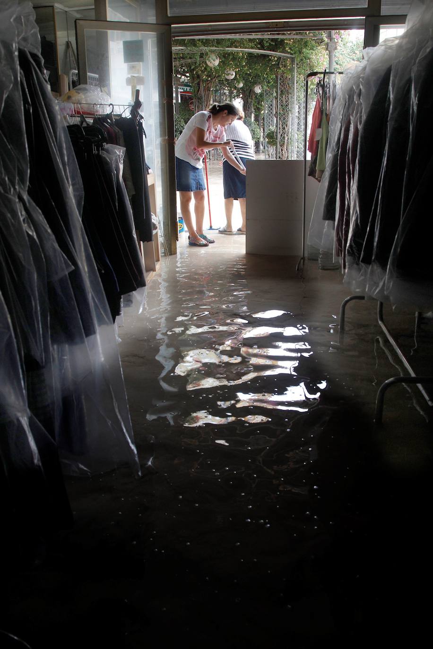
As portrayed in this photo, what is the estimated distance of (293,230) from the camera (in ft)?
16.3

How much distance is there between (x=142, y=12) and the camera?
15.5 feet

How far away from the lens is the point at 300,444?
2008 mm

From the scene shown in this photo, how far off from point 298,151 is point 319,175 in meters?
7.62

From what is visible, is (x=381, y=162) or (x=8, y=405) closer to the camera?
(x=8, y=405)

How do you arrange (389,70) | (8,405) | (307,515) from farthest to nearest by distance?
(389,70)
(307,515)
(8,405)

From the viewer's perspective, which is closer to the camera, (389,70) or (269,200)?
(389,70)

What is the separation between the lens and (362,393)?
7.83 ft

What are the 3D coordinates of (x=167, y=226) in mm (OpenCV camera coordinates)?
(-451, -891, 5133)

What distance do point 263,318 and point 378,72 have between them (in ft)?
5.09

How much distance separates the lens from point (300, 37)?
28.5 feet

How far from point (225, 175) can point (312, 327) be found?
307 cm

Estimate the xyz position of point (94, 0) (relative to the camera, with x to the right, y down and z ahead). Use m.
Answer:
(-0.94, -2.49, 4.32)

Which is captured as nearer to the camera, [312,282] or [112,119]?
[112,119]

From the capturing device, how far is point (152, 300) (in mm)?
3758

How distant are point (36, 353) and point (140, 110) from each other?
3.78 m

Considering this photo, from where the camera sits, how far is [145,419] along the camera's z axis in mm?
2203

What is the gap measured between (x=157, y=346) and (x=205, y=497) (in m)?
1.32

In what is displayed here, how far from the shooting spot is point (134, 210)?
2.94 meters

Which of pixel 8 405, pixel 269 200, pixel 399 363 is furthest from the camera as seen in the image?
pixel 269 200

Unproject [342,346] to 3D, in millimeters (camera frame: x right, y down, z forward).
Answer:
(647, 115, 2889)

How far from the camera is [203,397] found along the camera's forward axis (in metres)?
2.37

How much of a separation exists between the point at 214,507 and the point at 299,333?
1.57 m
